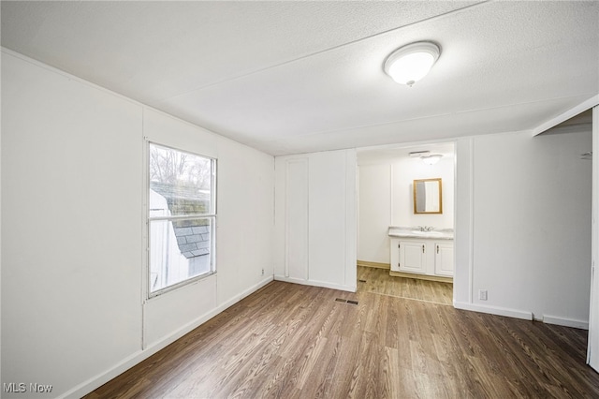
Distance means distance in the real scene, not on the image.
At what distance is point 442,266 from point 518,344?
6.38 feet

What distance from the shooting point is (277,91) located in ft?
5.92

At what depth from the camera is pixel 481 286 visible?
2961mm

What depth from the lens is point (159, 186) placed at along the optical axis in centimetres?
225

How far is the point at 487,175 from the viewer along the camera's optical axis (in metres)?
2.97

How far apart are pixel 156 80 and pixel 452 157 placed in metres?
5.06

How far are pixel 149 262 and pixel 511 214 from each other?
4344 millimetres

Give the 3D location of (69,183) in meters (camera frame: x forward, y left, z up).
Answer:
(1.59, 1.69, 0.12)

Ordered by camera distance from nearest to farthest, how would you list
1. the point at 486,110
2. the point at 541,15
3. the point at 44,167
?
the point at 541,15, the point at 44,167, the point at 486,110

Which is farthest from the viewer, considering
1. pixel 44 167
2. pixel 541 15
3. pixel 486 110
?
pixel 486 110

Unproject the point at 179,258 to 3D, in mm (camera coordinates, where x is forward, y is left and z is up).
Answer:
(2451, 1358, -671)

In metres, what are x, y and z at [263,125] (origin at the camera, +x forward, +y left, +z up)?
(2.62, 0.44, 0.89)

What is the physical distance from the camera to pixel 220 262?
2.95m

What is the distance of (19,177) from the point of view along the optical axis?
1368 millimetres

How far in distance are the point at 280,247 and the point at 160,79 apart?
325cm

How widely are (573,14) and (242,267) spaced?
3784 mm

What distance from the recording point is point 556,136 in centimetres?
271

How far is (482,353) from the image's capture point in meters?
2.12

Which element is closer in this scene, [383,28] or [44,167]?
[383,28]

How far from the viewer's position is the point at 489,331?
250 cm

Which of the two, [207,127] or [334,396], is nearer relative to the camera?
[334,396]

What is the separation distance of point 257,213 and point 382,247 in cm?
312
